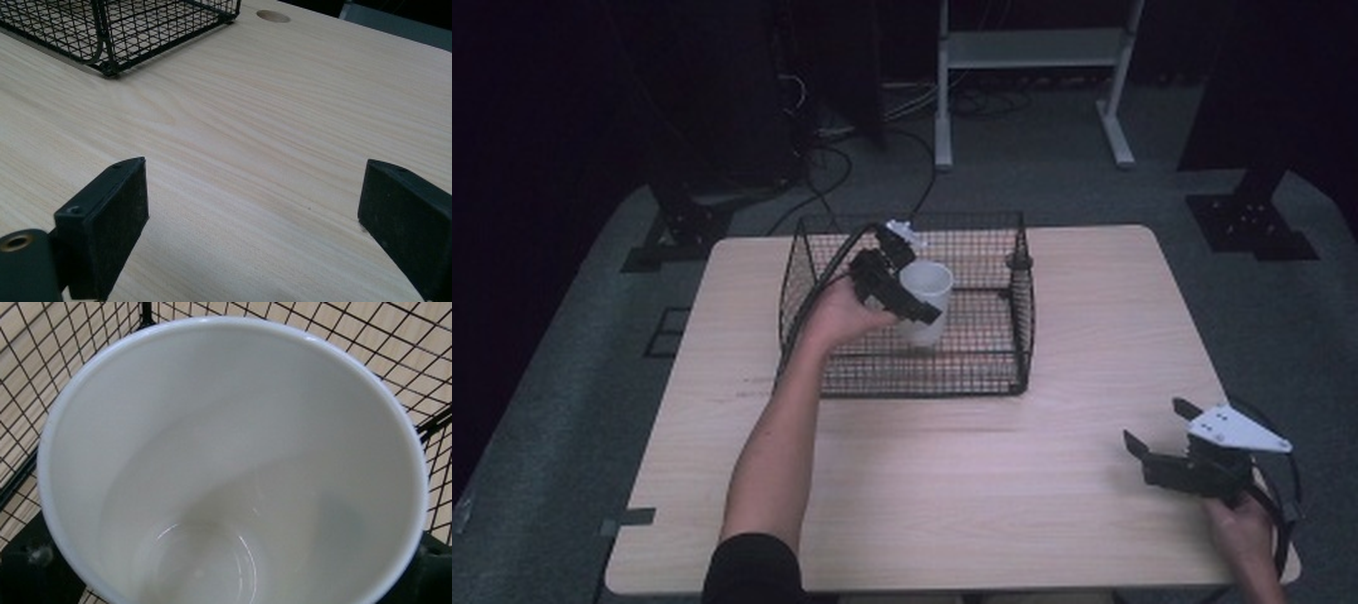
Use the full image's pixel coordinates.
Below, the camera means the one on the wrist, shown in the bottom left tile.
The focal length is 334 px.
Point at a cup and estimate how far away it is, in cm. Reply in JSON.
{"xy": [232, 479], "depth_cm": 10.6}
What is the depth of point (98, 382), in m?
0.062
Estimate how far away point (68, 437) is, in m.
0.059
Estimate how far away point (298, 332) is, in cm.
6.3
